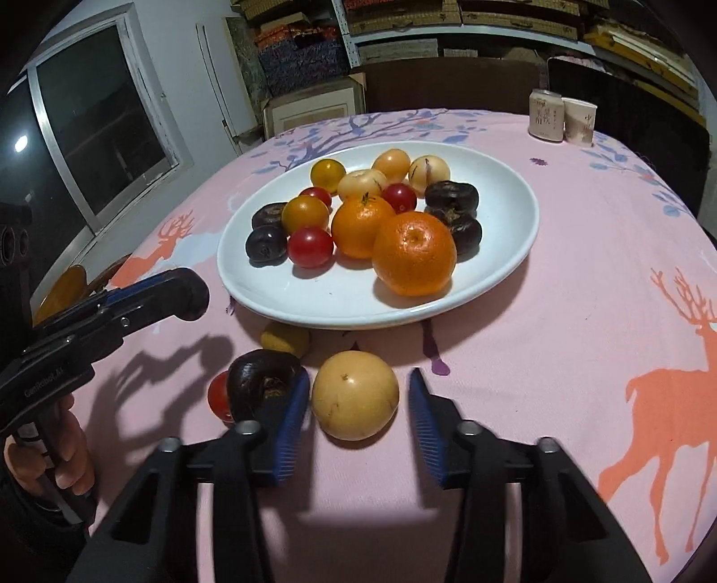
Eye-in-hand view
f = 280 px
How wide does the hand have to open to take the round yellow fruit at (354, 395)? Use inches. 1.5
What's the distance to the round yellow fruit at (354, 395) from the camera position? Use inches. 4.1
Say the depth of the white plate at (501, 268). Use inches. 4.8
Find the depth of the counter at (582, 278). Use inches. 5.9
